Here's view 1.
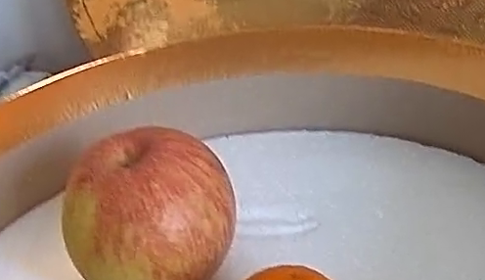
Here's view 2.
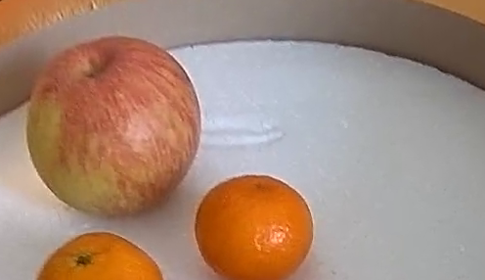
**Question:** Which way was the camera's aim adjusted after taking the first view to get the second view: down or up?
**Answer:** down

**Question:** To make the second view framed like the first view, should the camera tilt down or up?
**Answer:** up

